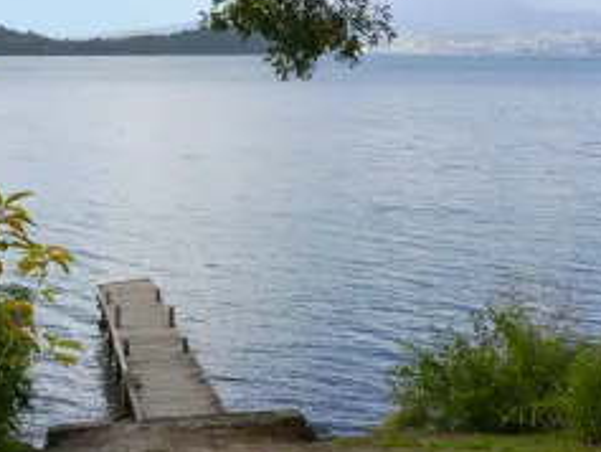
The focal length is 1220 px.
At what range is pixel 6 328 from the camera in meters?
6.09

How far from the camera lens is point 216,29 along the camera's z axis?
11571 millimetres

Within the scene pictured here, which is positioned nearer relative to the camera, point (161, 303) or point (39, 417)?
point (39, 417)

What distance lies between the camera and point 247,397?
65.2 ft

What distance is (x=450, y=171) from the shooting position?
53.0 meters

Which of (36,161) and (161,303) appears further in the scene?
(36,161)

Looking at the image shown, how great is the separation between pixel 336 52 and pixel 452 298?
15162mm

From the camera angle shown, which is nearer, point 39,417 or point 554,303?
point 39,417

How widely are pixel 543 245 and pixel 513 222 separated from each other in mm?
4478

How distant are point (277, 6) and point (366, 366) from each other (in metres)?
10.8

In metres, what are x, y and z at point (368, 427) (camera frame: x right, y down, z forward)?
(0.98, 2.85, 17.64)

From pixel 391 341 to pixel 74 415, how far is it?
6.23 metres

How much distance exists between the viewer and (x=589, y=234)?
34.3 metres

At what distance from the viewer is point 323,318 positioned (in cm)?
2502

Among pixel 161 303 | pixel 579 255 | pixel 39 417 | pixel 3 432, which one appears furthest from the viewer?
pixel 579 255

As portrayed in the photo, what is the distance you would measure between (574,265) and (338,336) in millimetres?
8704

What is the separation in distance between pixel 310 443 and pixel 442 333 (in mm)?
7861

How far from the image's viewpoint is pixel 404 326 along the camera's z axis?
77.9 feet

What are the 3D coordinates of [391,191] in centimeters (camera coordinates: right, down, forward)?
(345, -130, 4593)

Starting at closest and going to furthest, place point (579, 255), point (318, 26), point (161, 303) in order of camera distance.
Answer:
point (318, 26) < point (161, 303) < point (579, 255)

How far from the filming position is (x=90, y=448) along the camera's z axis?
12.2 m

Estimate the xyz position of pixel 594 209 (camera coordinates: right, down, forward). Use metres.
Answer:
(9.59, -0.54, 39.65)

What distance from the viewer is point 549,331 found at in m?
15.0
